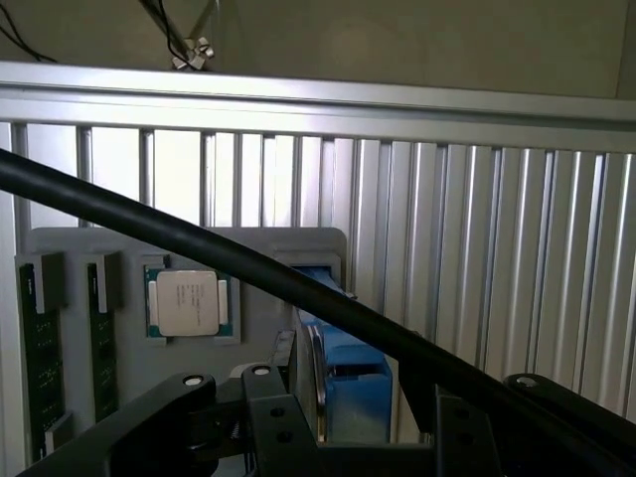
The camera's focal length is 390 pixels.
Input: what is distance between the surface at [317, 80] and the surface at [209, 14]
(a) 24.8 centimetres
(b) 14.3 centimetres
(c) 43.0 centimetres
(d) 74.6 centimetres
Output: d
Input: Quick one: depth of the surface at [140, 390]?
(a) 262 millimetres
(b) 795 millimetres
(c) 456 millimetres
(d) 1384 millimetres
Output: a
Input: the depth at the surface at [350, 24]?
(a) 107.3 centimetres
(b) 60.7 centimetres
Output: a
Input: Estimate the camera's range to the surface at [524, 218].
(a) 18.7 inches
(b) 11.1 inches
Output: b
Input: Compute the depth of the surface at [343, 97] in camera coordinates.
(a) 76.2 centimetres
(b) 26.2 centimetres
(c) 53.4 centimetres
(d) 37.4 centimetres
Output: b
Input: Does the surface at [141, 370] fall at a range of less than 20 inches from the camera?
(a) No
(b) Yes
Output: b
